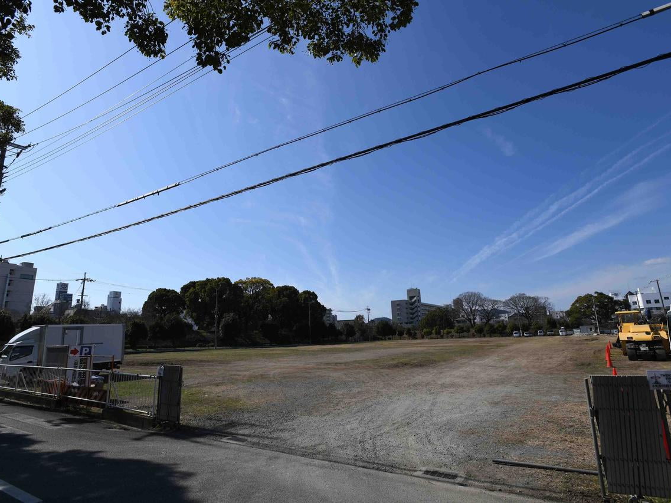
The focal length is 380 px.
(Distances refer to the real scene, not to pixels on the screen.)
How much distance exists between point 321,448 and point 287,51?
7.95 m

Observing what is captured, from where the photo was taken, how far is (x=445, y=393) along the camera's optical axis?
13.4m

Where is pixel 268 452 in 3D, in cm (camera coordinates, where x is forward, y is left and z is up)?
(709, 127, -378)

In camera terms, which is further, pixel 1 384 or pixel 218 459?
pixel 1 384

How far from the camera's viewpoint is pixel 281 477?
5644mm

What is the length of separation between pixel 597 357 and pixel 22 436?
2895cm

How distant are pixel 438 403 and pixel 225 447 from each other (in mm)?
6797

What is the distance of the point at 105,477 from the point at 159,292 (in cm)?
7844

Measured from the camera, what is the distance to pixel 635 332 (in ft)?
70.3

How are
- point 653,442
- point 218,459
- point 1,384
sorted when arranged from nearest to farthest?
point 653,442 → point 218,459 → point 1,384

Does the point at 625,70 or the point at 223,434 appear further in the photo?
the point at 223,434

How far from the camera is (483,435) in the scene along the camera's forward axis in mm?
8040

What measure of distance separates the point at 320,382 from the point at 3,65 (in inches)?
619

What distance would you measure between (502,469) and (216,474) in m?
4.45

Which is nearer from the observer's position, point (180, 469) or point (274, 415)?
point (180, 469)

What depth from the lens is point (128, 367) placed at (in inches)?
1049

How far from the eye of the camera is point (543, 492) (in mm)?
5165

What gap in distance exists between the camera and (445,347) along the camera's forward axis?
46.6m

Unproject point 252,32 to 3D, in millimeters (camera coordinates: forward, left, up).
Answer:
(7109, 1564, 4118)

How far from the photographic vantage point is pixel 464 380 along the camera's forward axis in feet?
55.0

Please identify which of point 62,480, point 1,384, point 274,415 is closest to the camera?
point 62,480

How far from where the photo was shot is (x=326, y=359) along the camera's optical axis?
31580mm

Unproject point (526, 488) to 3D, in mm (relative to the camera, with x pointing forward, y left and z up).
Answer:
(5282, -2611, -3261)
